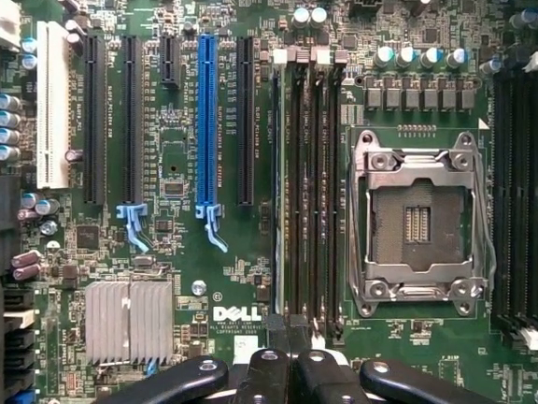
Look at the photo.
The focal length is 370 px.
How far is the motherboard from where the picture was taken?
20.3 cm.

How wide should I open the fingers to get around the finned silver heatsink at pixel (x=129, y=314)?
4.4 cm.

